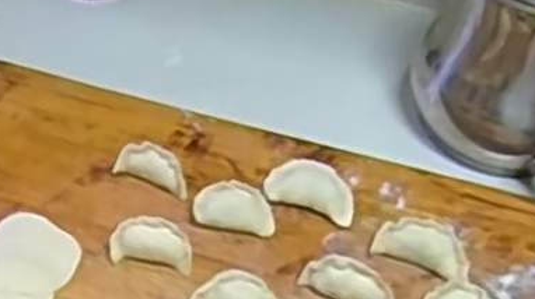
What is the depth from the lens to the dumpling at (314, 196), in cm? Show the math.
Edge pixels: (265, 178), (354, 210)
Physical span across the view ≈ 5.5 cm
Apparent span = √((354 − 265)² + (210 − 178)²) = 95 px
Focal length ≈ 950 px
Distance from the camera = focal length × physical span / apparent span = 950 × 5.5 / 95 = 55.0 cm
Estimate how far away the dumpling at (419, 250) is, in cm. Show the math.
Edge pixels: (374, 234), (469, 267)
Physical span across the view ≈ 5.5 cm
Apparent span = √((469 − 374)² + (267 − 234)²) = 101 px
Distance from the camera = focal length × physical span / apparent span = 950 × 5.5 / 101 = 51.7 cm
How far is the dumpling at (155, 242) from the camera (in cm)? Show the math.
Edge pixels: (109, 237), (192, 252)
Physical span across the view ≈ 4.6 cm
Apparent span = √((192 − 109)² + (252 − 237)²) = 84 px
Distance from the camera = focal length × physical span / apparent span = 950 × 4.6 / 84 = 52.0 cm
